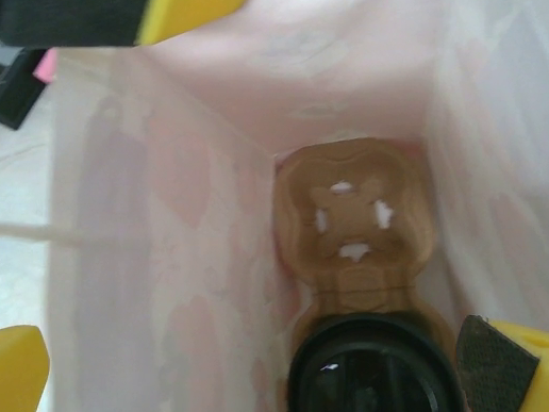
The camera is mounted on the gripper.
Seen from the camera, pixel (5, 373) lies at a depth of 7.8 centimeters.
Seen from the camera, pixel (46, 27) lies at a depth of 9.9 centimeters.
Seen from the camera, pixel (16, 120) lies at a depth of 46.3 centimeters.
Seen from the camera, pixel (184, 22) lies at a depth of 11.3 centimeters.
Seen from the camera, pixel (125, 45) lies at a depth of 10.8 centimeters.
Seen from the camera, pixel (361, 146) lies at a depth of 28.2 centimeters.
